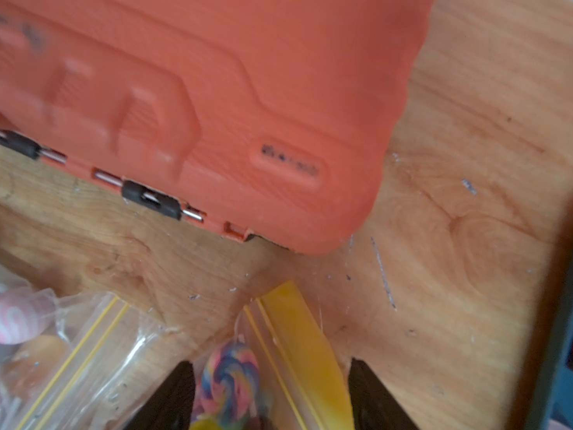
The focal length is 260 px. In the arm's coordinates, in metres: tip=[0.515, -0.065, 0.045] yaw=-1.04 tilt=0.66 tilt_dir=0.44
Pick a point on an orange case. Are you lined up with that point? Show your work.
Orange case: at (213, 81)
Spot straight below the gripper: (265, 354)
Error right in the image ≈ -0.017 m
Error up in the image ≈ 0.087 m
Image right, in the arm's axes = (cos(yaw), sin(yaw)) = (cos(-1.04), sin(-1.04)) = (0.506, -0.862)
Image up, in the arm's axes = (-sin(yaw), cos(yaw)) = (0.862, 0.506)
Move = error right × image right + error up × image up = -0.017 × (0.506, -0.862) + 0.087 × (0.862, 0.506) = (0.066, 0.059) m
New position = tip + move = (0.515, -0.065) + (0.066, 0.059) = (0.581, -0.006) m
Distance to move = √(0.066² + 0.059²) = 0.089 m
Lined up (within 0.02 m)? 0.089 ≥ 0.02, so no
